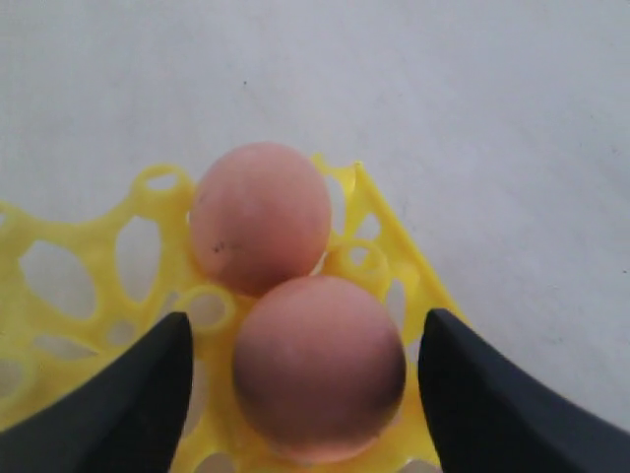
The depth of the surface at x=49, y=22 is 0.276 m.
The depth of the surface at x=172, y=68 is 0.265 m.
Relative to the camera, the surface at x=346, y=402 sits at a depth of 0.103 m.
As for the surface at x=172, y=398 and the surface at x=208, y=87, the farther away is the surface at x=208, y=87.
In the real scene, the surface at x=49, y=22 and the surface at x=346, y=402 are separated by 0.277 m, point to point.
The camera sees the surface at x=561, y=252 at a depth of 0.222 m.
